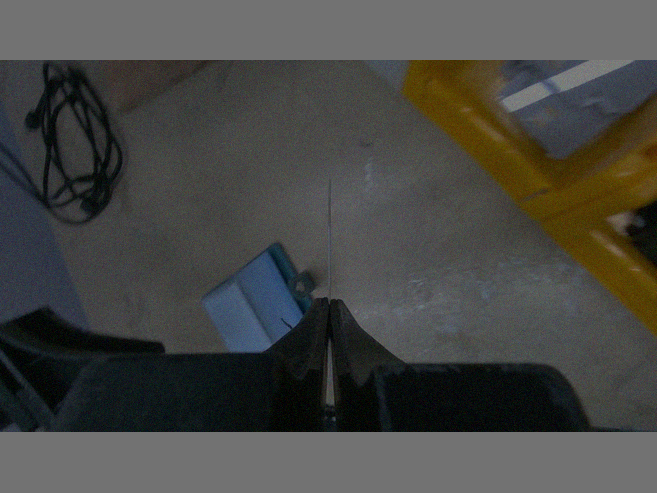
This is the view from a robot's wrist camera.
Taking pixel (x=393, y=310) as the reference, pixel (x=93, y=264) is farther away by 282mm.
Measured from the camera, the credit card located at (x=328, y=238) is 326mm away.
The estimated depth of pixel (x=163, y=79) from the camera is 371mm.
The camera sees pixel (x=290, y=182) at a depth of 333mm.
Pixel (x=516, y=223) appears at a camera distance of 242mm.
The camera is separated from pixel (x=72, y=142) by 521mm.
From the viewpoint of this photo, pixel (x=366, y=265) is 314mm away.
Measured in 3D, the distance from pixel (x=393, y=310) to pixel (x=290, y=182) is 159mm.
